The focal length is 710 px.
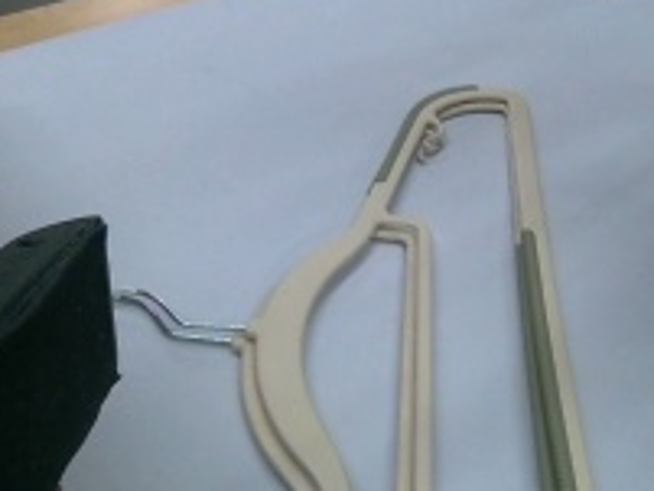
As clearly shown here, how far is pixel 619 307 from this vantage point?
1.041 feet

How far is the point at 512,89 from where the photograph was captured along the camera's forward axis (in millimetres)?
447

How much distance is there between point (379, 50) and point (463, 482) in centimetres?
31.4

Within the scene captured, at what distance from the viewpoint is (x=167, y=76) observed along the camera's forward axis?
44.6 cm

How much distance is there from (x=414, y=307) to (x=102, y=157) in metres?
0.19

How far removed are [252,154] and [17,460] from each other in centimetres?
32.8

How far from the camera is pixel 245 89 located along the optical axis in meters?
0.44

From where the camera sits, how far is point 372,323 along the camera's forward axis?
0.31 metres

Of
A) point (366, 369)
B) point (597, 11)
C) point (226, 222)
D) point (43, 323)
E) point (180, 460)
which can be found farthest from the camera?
point (597, 11)

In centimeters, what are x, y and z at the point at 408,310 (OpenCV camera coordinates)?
(3.6, 2.8, 31.1)

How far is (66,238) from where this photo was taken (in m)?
0.09

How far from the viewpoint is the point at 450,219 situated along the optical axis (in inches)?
14.03

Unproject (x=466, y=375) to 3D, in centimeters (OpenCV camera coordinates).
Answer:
(5.7, 5.2, 28.9)

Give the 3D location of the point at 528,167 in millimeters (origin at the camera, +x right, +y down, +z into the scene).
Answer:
(111, -43, 386)

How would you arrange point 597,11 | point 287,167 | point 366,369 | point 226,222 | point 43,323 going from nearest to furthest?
point 43,323 → point 366,369 → point 226,222 → point 287,167 → point 597,11

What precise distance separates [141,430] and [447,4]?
1.318 ft

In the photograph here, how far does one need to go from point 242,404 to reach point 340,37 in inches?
11.88

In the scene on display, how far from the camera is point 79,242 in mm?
87

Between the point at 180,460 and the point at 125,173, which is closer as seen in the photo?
the point at 180,460

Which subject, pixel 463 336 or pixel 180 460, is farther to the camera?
pixel 463 336

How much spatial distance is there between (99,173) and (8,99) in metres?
0.10

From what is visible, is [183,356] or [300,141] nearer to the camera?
[183,356]

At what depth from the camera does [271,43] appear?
1.577 ft
